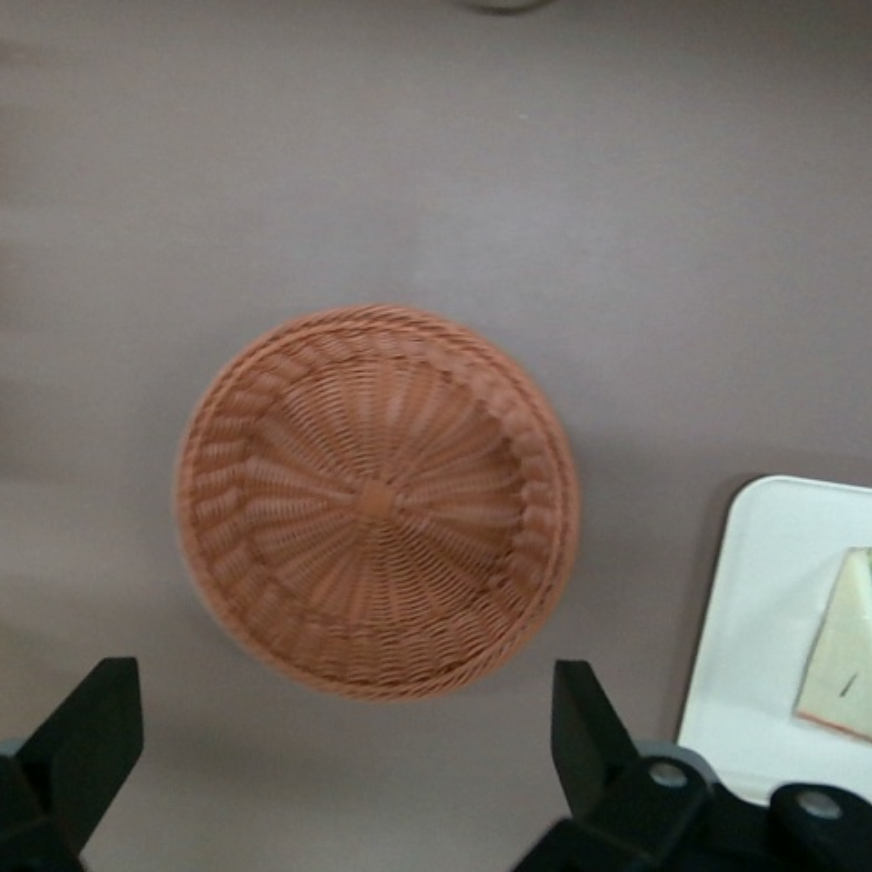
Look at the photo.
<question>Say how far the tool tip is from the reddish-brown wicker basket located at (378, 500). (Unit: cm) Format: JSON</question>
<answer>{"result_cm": 38.1}</answer>
